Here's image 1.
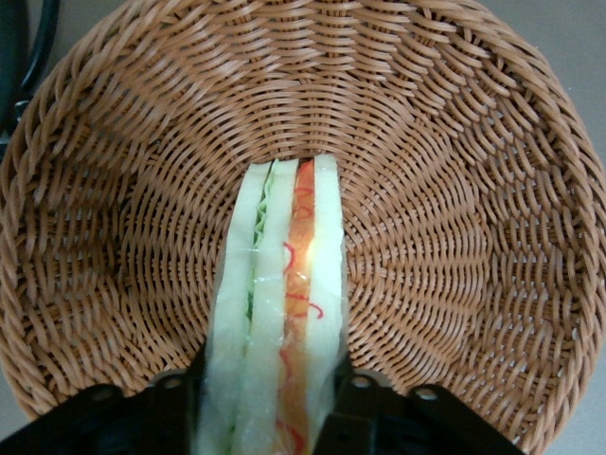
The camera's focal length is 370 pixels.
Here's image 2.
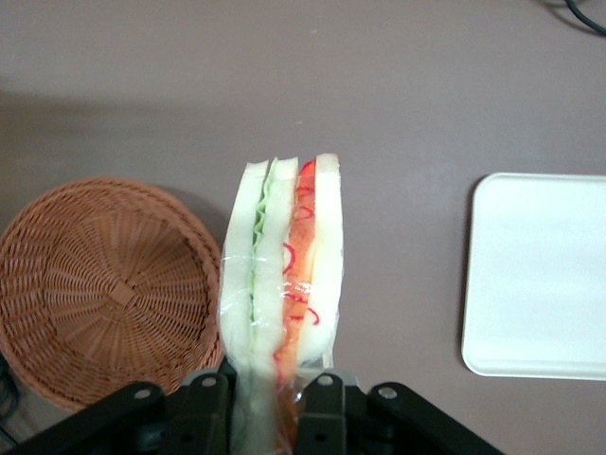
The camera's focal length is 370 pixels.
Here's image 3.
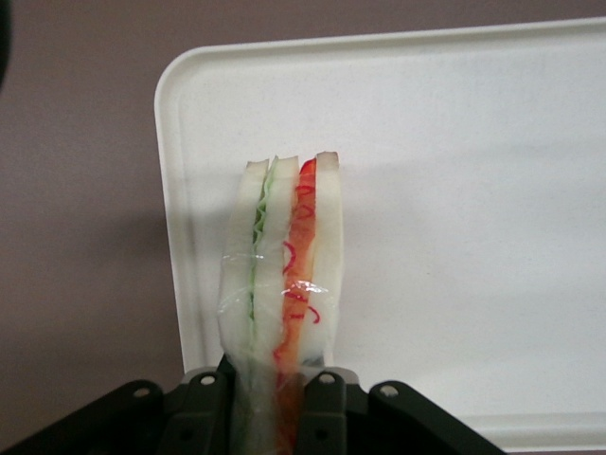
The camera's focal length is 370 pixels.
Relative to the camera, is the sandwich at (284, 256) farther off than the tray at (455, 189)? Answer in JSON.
{"estimate": false}

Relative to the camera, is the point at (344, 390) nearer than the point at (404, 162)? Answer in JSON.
{"estimate": true}

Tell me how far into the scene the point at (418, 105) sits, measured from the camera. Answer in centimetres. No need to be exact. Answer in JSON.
{"estimate_cm": 23}

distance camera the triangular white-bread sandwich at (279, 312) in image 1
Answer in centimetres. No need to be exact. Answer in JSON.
{"estimate_cm": 13}

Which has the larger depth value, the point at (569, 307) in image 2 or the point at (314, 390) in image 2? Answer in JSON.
{"estimate": "point at (569, 307) in image 2"}

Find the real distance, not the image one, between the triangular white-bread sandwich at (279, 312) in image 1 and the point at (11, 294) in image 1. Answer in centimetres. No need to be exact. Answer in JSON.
{"estimate_cm": 12}

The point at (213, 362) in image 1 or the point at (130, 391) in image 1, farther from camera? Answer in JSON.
{"estimate": "point at (130, 391) in image 1"}

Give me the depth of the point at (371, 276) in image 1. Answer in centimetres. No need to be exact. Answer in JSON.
{"estimate_cm": 21}

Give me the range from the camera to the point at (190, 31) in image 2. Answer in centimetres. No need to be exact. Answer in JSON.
{"estimate_cm": 46}

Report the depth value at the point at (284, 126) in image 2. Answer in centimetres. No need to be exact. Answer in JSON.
{"estimate_cm": 47}

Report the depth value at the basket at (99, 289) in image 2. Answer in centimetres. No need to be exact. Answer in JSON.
{"estimate_cm": 47}

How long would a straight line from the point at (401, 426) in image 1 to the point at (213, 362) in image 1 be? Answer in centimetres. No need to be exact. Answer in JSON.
{"estimate_cm": 6}

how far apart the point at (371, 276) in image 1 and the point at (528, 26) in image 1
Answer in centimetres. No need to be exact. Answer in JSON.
{"estimate_cm": 18}

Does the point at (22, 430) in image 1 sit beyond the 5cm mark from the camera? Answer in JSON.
{"estimate": true}

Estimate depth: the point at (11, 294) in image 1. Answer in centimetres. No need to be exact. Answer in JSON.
{"estimate_cm": 16}

